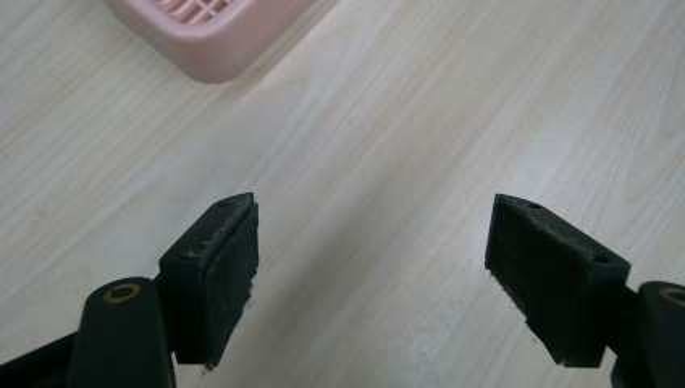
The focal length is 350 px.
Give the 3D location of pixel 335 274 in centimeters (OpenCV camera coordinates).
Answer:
(-0.3, 3.6, 16.0)

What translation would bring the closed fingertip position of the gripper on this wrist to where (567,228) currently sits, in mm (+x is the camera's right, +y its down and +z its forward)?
(40, 0, -36)

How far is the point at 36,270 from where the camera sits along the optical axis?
153 millimetres

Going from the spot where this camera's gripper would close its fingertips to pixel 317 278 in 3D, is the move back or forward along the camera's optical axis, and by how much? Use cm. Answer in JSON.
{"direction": "forward", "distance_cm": 4.6}

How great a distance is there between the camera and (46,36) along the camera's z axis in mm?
176

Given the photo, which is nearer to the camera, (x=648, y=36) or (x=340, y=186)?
(x=340, y=186)

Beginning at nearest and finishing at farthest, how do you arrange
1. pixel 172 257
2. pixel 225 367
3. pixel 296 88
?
pixel 172 257 → pixel 225 367 → pixel 296 88

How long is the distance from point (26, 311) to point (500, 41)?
262 millimetres

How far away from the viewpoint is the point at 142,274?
0.510 ft

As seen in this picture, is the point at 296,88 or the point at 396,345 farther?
the point at 296,88

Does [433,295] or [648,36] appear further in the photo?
[648,36]

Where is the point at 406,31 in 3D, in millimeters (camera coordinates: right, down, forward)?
(34, -87, 187)

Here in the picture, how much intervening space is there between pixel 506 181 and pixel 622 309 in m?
0.11

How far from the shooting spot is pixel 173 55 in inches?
6.39

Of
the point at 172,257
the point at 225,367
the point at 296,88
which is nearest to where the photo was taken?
the point at 172,257

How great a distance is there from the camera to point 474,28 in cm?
19.0

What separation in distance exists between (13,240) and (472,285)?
20.8cm

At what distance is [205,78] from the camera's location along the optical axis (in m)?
0.17

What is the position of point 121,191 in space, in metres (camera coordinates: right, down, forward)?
(-0.102, -0.001, 0.162)

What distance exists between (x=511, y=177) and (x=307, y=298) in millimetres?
115

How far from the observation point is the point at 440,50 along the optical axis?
0.19 meters

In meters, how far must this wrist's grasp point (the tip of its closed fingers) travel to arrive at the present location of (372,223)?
0.05

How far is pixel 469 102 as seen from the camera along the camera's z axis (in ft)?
0.59

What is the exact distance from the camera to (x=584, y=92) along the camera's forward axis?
187mm

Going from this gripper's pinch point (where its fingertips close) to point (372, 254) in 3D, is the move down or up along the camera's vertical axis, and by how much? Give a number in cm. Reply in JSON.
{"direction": "down", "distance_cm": 2.1}

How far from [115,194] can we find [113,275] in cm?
3.7

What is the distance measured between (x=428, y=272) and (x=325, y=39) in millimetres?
129
